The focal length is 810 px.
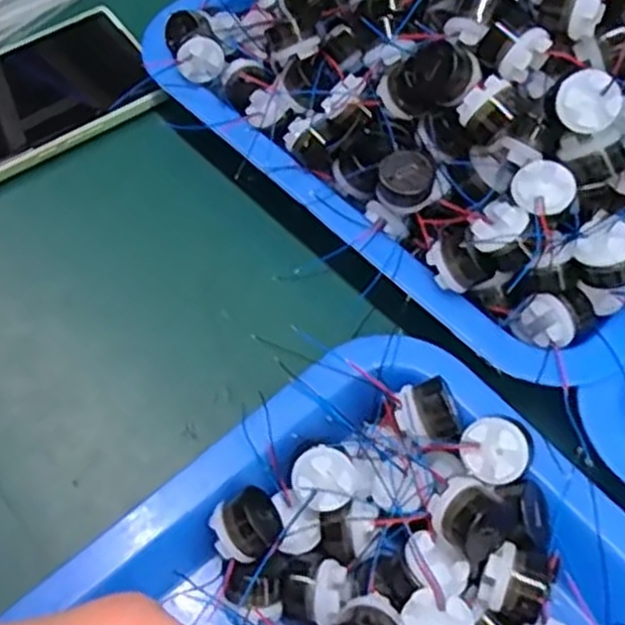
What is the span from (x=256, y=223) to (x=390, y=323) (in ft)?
0.241

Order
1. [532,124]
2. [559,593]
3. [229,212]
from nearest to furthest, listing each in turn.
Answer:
[559,593]
[532,124]
[229,212]

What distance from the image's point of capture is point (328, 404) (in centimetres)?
30.1

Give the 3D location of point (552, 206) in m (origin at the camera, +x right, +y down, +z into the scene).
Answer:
(0.086, -0.040, 0.307)

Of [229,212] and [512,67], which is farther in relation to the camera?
[229,212]

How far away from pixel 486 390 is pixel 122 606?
15.9cm

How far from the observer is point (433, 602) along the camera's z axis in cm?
26.3

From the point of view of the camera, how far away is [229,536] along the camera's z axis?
278 mm

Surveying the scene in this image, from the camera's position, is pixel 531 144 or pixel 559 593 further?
pixel 531 144

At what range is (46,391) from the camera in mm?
329

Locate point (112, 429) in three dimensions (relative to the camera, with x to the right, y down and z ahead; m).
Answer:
(-0.081, 0.047, 0.321)

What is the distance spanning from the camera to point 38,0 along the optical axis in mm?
413

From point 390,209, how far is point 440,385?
7.4cm

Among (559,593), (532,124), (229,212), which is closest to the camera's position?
(559,593)

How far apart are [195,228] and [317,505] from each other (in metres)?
0.141

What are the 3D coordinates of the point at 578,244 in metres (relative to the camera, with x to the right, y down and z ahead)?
(0.094, -0.025, 0.307)

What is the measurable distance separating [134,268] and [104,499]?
10.5 centimetres

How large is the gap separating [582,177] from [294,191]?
0.108m

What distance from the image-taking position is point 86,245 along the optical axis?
1.193 ft

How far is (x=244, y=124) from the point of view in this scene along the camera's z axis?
348mm

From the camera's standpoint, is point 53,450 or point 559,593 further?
point 53,450

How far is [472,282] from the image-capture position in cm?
31.7

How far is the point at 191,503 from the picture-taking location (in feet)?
0.917
